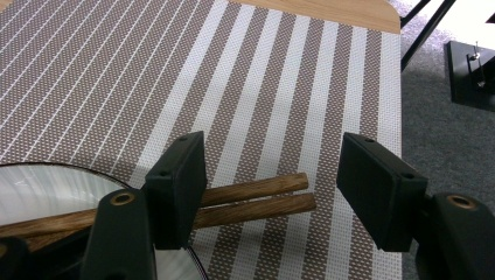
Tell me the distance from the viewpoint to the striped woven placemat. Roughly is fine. 17 centimeters
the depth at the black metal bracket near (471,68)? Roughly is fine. 96 centimeters
